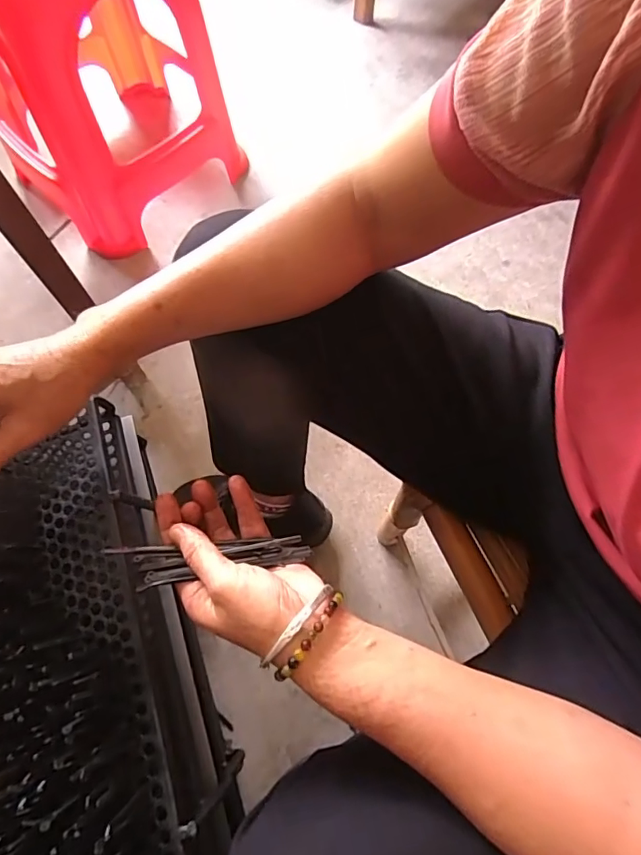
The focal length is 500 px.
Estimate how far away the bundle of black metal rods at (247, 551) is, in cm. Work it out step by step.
Edge pixels: (103, 554), (302, 541)
Physical span: about 13.4 cm
Apparent span = sqrt((302 - 103)^2 + (554 - 541)^2) = 199 px
Distance = focal length * physical span / apparent span = 500 * 13.4 / 199 = 33.7 cm
